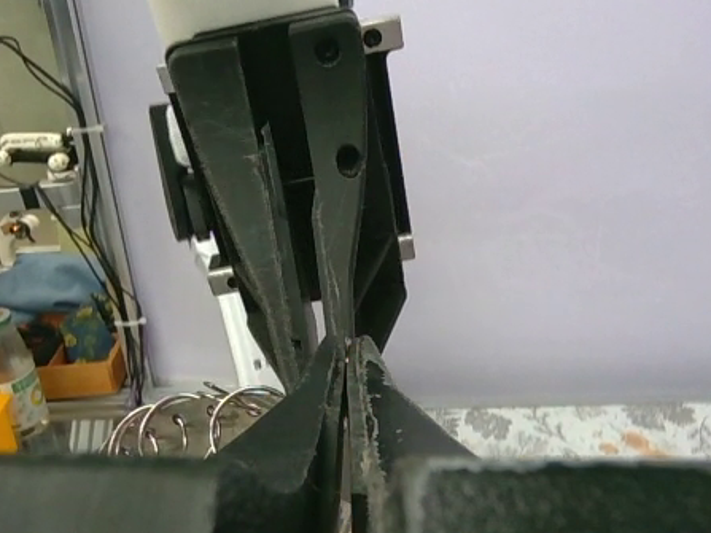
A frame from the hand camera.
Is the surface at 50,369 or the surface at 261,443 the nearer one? The surface at 261,443 is closer.
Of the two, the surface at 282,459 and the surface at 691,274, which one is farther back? The surface at 691,274 is the more distant one.
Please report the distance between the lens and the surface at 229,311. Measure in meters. Estimated at 0.550 m.
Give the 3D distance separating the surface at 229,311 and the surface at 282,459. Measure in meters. Roughly 0.484 m in a straight line.
